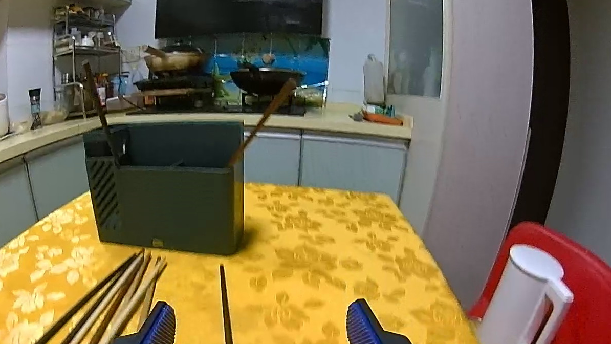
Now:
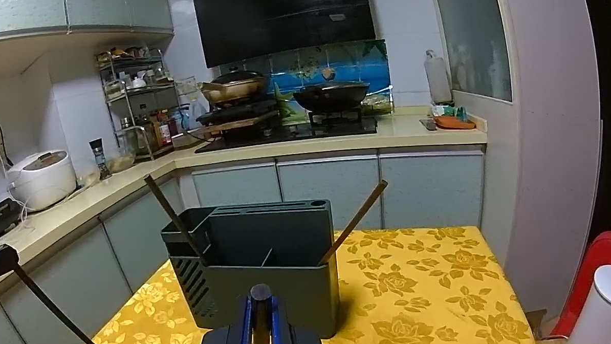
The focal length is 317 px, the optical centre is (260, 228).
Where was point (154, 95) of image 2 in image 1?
[99, 59]
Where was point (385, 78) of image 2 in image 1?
[322, 74]
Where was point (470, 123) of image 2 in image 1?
[397, 119]
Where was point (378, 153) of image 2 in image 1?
[302, 134]
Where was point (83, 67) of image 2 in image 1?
[40, 17]
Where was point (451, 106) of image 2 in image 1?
[382, 107]
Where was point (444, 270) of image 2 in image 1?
[352, 219]
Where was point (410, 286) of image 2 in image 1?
[316, 226]
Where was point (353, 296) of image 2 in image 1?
[257, 228]
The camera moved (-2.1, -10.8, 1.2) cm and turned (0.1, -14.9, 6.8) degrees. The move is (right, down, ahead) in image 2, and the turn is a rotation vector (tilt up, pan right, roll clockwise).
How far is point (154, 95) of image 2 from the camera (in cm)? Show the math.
Same point in image 1: (99, 59)
Lens distortion: too large to triangulate
Estimated depth: about 151.2 cm
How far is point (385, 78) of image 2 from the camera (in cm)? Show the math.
Same point in image 1: (322, 74)
Lens distortion: too large to triangulate
Estimated depth: about 131.6 cm
